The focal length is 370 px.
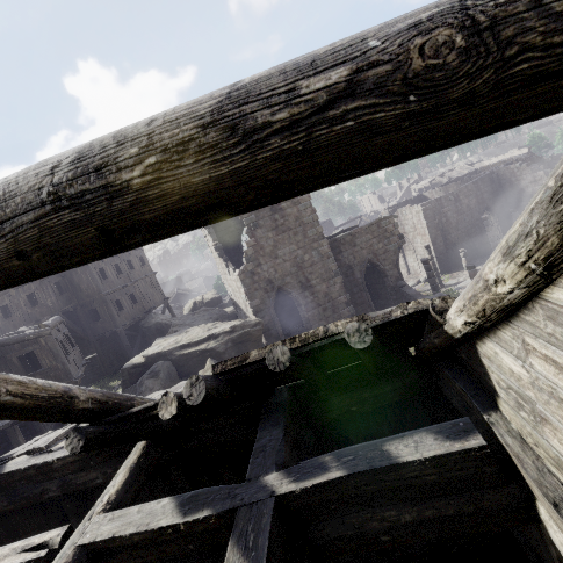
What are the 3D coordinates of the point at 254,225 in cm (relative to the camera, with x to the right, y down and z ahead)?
(-162, -330, 2151)

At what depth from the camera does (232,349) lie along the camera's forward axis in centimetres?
1981

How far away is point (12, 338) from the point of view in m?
16.2

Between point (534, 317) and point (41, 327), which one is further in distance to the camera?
point (41, 327)

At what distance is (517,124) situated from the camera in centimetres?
122

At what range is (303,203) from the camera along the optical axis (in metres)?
22.5

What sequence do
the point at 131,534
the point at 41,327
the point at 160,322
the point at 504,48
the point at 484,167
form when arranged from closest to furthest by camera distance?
the point at 504,48, the point at 131,534, the point at 41,327, the point at 160,322, the point at 484,167

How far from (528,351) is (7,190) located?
127 inches

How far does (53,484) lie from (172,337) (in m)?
14.9

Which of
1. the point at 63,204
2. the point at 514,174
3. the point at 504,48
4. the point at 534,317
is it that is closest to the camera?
the point at 504,48

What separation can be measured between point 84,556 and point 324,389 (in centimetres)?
372

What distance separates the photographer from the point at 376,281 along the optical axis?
92.1 ft

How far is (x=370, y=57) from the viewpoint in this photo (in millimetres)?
1080

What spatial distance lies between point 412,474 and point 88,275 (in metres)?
27.6

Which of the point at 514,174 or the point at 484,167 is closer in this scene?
the point at 514,174

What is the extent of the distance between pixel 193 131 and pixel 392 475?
11.5ft

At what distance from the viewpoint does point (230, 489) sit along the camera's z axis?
4.00 meters

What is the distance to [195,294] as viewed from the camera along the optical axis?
245 ft

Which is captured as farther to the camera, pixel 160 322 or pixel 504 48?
pixel 160 322

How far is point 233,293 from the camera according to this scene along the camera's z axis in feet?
82.2

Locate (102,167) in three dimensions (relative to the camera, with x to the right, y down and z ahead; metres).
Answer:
(-0.64, -0.41, 1.27)

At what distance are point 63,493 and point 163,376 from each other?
1163cm

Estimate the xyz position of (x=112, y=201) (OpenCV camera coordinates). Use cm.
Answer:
(-61, -29, 128)
